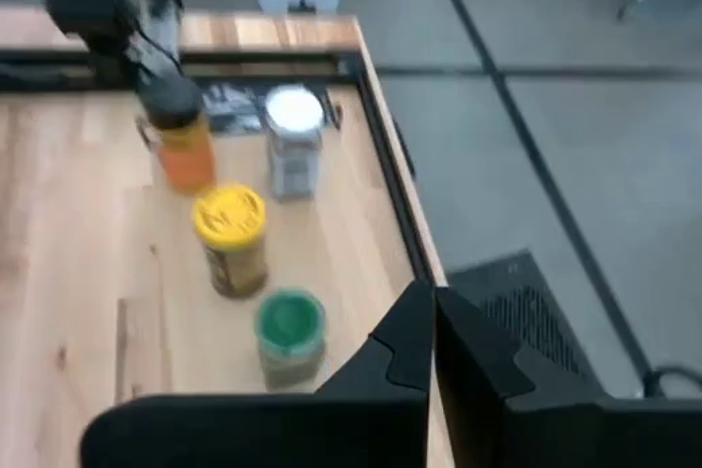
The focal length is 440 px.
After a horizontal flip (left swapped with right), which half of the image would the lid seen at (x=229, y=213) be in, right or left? right
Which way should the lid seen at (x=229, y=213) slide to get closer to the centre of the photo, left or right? right
